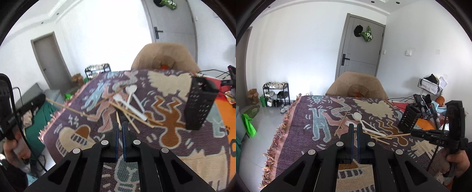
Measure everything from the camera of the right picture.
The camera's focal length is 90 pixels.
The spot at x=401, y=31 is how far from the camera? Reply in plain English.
The picture puts the spot at x=401, y=31 at a depth of 105.0 centimeters.
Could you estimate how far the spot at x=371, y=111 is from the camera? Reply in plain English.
The range from the camera to the spot at x=371, y=111 is 54.4 centimeters.
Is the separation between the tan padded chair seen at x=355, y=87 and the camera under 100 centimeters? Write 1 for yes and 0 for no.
1
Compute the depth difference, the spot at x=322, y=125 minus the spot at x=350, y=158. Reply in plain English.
With the spot at x=350, y=158 set to zero depth, the spot at x=322, y=125 sits at 28.6 centimeters.
